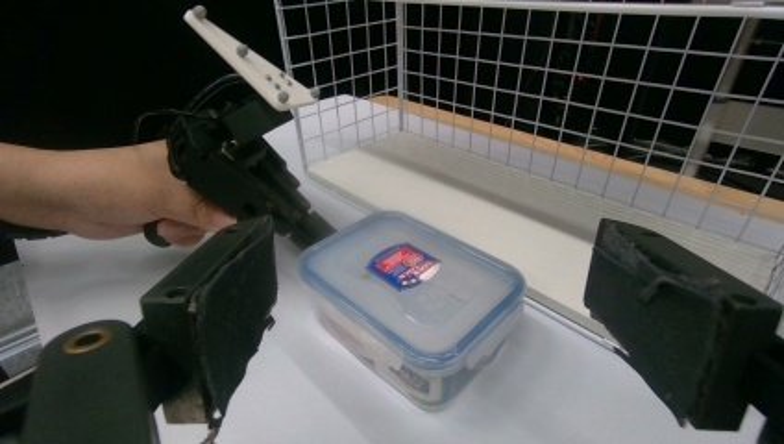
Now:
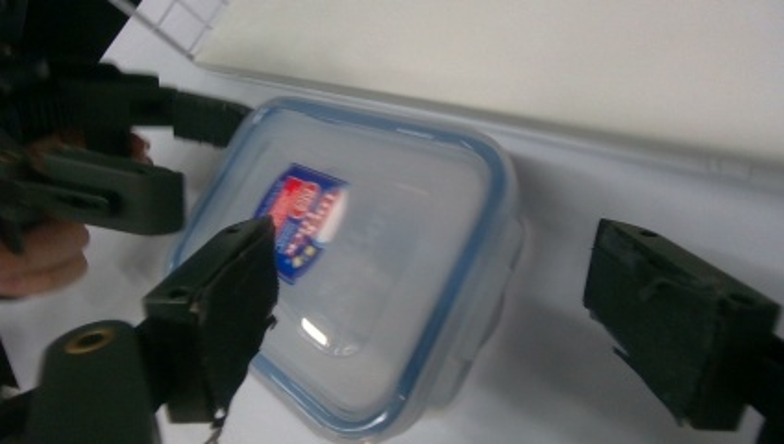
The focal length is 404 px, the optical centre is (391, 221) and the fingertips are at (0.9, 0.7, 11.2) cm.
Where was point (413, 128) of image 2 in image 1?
[478, 253]
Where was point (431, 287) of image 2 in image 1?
[479, 315]
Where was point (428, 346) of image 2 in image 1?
[474, 336]
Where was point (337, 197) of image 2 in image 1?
[433, 264]
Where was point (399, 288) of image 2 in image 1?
[462, 310]
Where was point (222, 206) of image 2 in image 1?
[349, 246]
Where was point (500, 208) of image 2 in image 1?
[518, 297]
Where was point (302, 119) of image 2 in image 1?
[415, 226]
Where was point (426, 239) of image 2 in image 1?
[479, 296]
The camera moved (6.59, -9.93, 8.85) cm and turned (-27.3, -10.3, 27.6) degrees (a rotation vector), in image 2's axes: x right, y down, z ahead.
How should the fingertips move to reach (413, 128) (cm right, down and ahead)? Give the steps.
Match in image 1: (478, 253)
Lens distortion: small
Without the rotation = (478, 253) rotated by (27.3, 10.3, -27.6) degrees = (525, -20)
Disparity in y = -20 - 128 = -148 px
Pixels from centre = -20 - 221 = -241 px
Depth = (focal length × move down - pixels from centre × move ahead) / disparity = (404 × (-9.93) - (-241) × 8.85) / (-148) = (-4011.72 - (-2132.85)) / (-148) = -1878.87 / (-148) = 12.7 cm
Right of the camera = (x - centre x) × depth / focal length = (413 - 391) × 12.7 / 404 = 0.7 cm
Down from the camera = (y - centre y) × depth / focal length = (128 - 221) × 12.7 / 404 = -2.9 cm
Offset = (right, down, depth) - fingertips = (0.7, -2.9, 12.7) - (0.9, 0.7, 11.2) = (-0.2, -3.6, 1.5) cm
Between the fingers? no
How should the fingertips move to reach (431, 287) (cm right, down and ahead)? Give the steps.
Match in image 1: (479, 315)
Lens distortion: small
Without the rotation = (479, 315) rotated by (27.3, 10.3, -27.6) degrees = (550, 49)
Disparity in y = 49 - 287 = -238 px
Pixels from centre = 49 - 221 = -172 px
Depth = (focal length × move down - pixels from centre × move ahead) / disparity = (404 × (-9.93) - (-172) × 8.85) / (-238) = (-4011.72 - (-1522.2)) / (-238) = -2489.52 / (-238) = 10.5 cm
Right of the camera = (x - centre x) × depth / focal length = (431 - 391) × 10.5 / 404 = 1.0 cm
Down from the camera = (y - centre y) × depth / focal length = (287 - 221) × 10.5 / 404 = 1.7 cm
Offset = (right, down, depth) - fingertips = (1.0, 1.7, 10.5) - (0.9, 0.7, 11.2) = (0.1, 1.0, -0.7) cm
Between the fingers? yes
